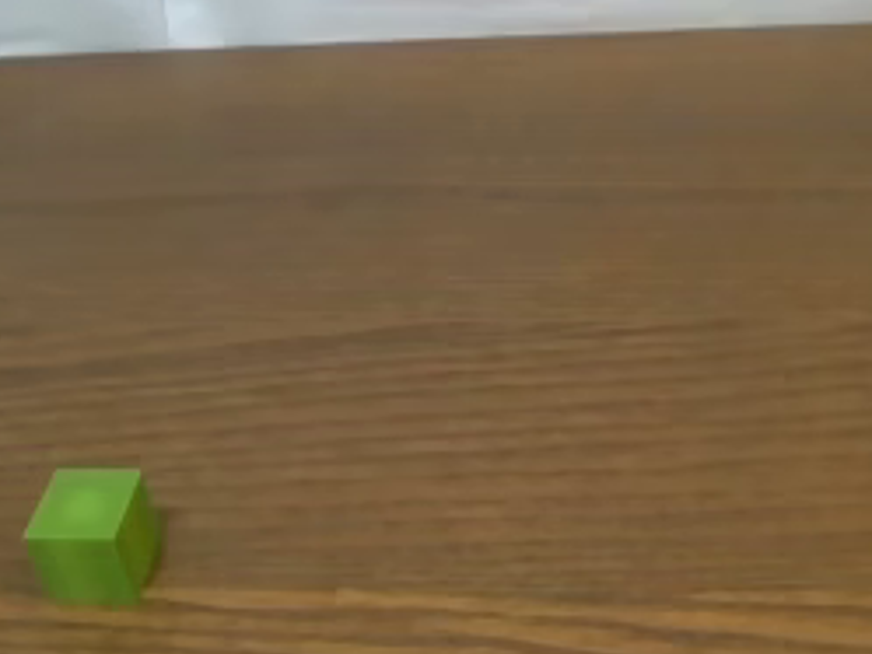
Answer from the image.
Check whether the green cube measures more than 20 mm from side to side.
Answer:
yes
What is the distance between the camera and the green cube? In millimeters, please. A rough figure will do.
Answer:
around 309 mm
